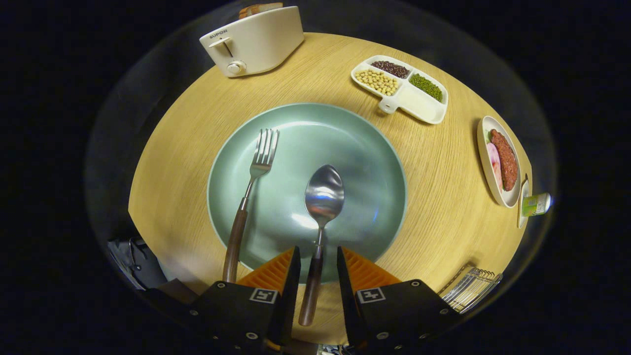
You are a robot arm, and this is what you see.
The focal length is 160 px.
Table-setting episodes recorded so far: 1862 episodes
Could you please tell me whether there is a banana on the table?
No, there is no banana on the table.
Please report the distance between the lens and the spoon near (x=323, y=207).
160 millimeters
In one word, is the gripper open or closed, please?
Open
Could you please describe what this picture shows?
A gripper reaches over a round wooden table set with a pale green plate, a fork and a spoon, with a white toaster and dishes of food around them.
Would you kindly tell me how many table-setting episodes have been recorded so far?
So far, 1862 episodes have been recorded.
